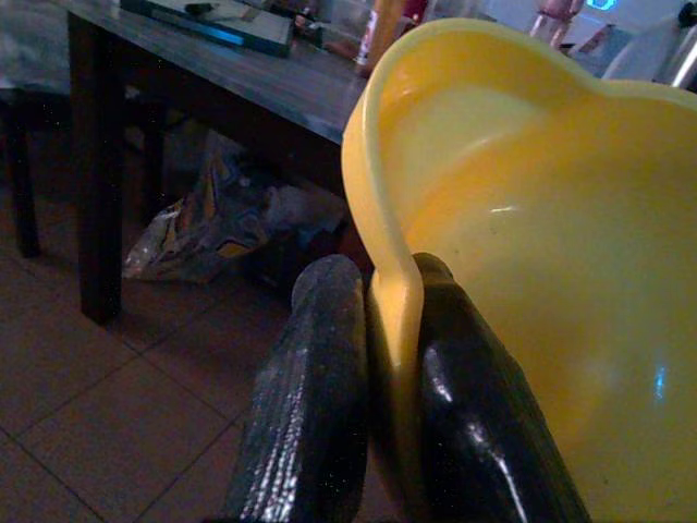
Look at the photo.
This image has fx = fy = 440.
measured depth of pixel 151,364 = 98 cm
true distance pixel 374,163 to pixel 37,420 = 102 cm
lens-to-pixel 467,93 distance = 11 cm
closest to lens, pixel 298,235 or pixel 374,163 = pixel 374,163
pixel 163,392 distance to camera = 94 cm
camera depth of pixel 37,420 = 83 cm
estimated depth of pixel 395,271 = 7 cm
